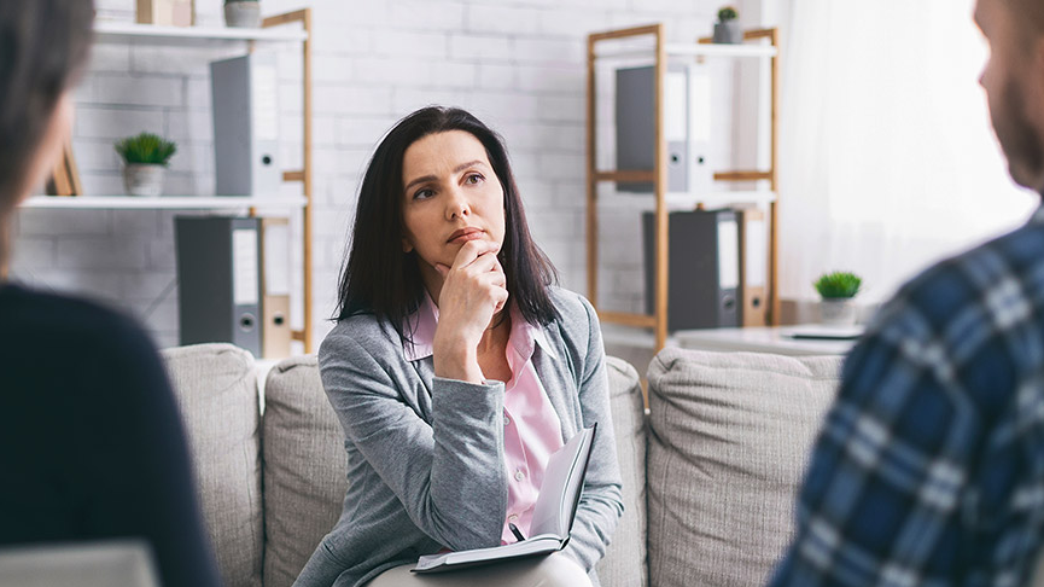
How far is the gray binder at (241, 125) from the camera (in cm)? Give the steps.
Edge pixels: (244, 55), (249, 196)
Actual span ≈ 36.5 cm
Span in the image = √((249 - 244)² + (196 - 55)²) = 141 px
Focal length ≈ 1210 px
Depth = focal length · actual span / span in the image = 1210 · 36.5 / 141 = 313.2 cm
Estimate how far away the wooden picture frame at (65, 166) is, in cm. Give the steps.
Edge pixels: (71, 143), (71, 196)
Actual span ≈ 13.3 cm
Span in the image = 196 - 143 = 53 px
Depth = focal length · actual span / span in the image = 1210 · 13.3 / 53 = 303.6 cm
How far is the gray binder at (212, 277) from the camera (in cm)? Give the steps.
Edge pixels: (217, 215), (221, 343)
Actual span ≈ 33.2 cm
Span in the image = √((221 - 217)² + (343 - 215)²) = 128 px
Depth = focal length · actual span / span in the image = 1210 · 33.2 / 128 = 313.8 cm
